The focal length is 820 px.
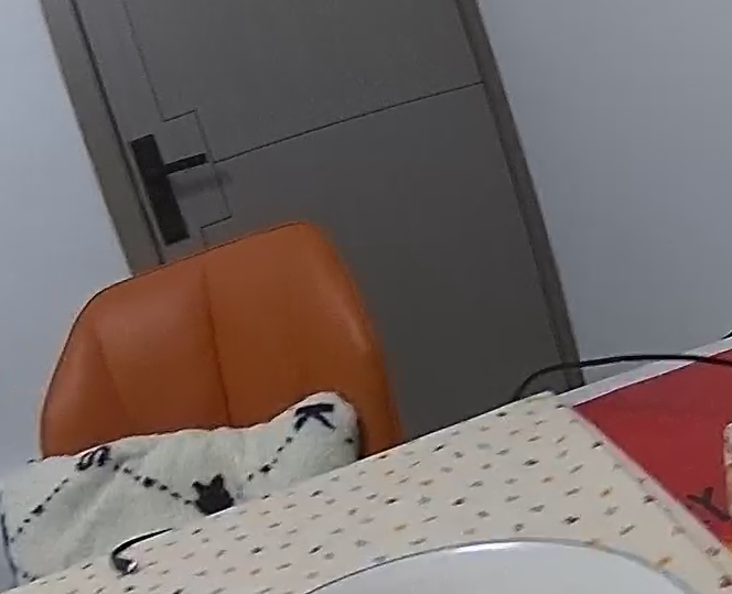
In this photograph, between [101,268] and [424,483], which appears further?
[101,268]

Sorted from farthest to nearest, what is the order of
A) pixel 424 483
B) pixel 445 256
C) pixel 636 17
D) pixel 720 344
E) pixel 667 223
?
1. pixel 445 256
2. pixel 667 223
3. pixel 636 17
4. pixel 720 344
5. pixel 424 483

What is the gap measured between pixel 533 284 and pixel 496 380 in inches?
9.21

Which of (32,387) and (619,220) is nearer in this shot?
(619,220)

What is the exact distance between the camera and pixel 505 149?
1.799 meters

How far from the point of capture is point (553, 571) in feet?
0.968

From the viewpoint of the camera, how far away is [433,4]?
5.702 feet

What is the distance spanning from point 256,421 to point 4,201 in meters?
0.982

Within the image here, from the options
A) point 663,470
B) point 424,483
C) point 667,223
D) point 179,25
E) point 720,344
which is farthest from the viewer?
point 179,25

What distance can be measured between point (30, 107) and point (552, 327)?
1255mm

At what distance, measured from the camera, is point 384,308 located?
1.790 m

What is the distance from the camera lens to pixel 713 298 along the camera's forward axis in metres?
1.203

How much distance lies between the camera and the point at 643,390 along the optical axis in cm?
53.3

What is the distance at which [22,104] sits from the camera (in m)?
1.622

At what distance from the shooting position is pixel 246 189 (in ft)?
5.621

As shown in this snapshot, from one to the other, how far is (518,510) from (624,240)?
3.667 ft

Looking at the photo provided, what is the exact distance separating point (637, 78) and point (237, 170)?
2.779 feet

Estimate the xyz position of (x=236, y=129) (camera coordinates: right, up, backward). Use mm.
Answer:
(-268, 357, -1696)

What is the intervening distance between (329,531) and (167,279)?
647mm

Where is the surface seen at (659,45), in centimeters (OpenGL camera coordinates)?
(42.0, 38.2, -111.5)

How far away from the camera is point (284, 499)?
0.548 metres

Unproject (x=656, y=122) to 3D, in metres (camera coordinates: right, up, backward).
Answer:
(0.441, 0.283, -1.202)
